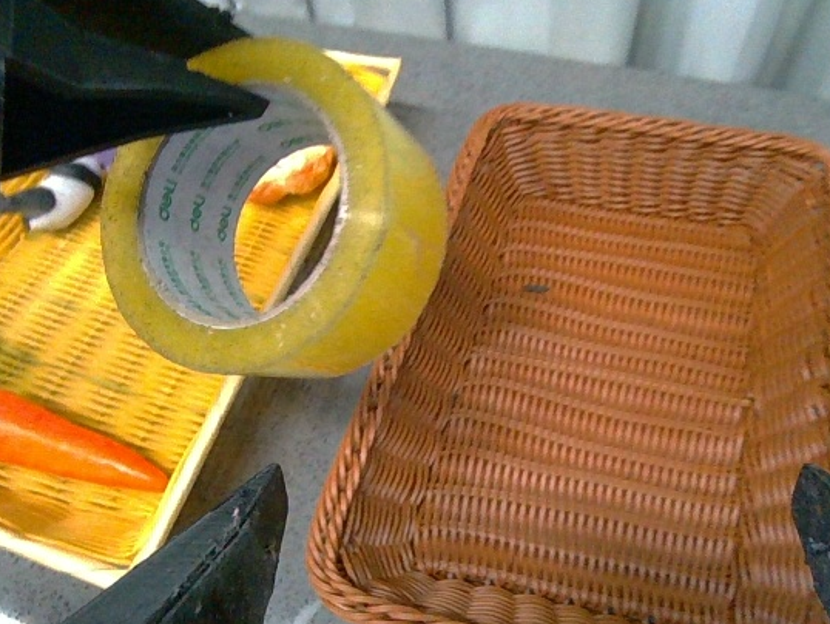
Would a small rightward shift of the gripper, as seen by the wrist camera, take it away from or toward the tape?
Away from
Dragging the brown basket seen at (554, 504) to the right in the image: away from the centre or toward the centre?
Away from the centre
